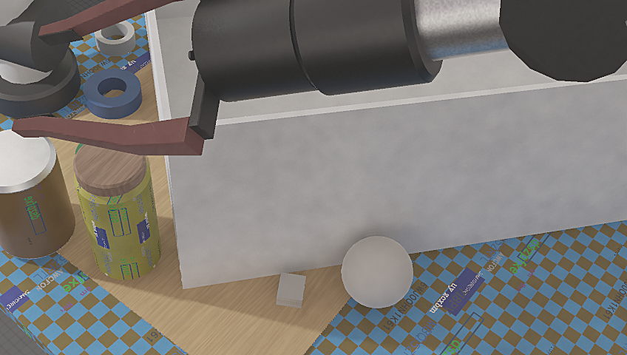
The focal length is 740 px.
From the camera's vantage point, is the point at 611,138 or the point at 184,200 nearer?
the point at 184,200

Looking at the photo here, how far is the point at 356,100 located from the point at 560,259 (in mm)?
292

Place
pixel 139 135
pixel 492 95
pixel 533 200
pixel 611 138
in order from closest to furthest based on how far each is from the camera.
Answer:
pixel 139 135 → pixel 492 95 → pixel 611 138 → pixel 533 200

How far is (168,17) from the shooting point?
941mm

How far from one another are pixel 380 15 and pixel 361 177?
0.318 m

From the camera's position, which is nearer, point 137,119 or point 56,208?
point 56,208

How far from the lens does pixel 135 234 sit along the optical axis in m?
0.649

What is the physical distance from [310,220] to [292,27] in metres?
0.339

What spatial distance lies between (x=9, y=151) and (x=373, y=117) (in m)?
0.323

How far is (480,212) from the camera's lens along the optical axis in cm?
71.7

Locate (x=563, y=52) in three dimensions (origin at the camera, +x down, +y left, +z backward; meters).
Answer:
(-0.051, -0.103, -0.305)

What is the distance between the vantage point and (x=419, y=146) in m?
0.613

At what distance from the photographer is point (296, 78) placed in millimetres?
353

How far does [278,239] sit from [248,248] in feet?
0.094

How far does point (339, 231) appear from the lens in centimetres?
68.5

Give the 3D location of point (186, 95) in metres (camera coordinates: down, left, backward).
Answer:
(-0.095, 0.147, -0.859)

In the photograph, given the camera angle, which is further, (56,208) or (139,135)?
(56,208)

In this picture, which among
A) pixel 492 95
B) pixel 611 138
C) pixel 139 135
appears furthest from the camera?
pixel 611 138

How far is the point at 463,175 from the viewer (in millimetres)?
661

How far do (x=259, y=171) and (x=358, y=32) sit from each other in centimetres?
28.0

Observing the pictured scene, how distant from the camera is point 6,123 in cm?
81.7

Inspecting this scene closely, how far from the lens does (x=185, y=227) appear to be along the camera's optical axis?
627 millimetres

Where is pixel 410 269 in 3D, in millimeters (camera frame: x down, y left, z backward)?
(84, -89, -676)
